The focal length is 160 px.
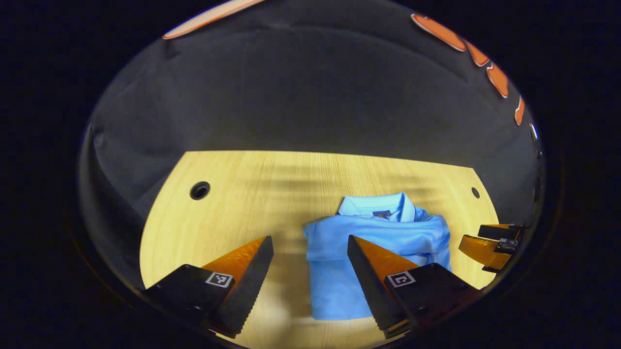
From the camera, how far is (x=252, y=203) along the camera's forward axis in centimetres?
28.3

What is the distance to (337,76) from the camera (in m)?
0.19

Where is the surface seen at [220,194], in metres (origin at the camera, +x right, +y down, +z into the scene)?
(-0.193, 0.041, 0.289)

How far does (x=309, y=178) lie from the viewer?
33.3 cm

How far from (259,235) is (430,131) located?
444mm

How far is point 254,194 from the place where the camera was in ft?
0.98

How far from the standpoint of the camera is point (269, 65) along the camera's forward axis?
0.559 feet

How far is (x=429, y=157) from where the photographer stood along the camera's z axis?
0.36 meters

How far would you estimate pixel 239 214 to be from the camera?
263 mm

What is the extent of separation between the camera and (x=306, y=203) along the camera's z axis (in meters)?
0.29

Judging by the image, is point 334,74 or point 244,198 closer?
point 334,74

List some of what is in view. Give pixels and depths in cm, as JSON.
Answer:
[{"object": "light blue polo shirt", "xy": [375, 238], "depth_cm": 22.4}, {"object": "wooden table", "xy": [253, 203], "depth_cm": 28.3}]

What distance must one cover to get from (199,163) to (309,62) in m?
0.38

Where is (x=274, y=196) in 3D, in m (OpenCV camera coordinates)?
(-0.071, 0.042, 0.297)

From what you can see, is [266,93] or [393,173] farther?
[393,173]

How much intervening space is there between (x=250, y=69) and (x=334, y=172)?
292 millimetres

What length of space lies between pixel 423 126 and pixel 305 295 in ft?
1.43

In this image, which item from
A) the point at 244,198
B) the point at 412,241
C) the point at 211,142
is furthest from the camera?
the point at 211,142
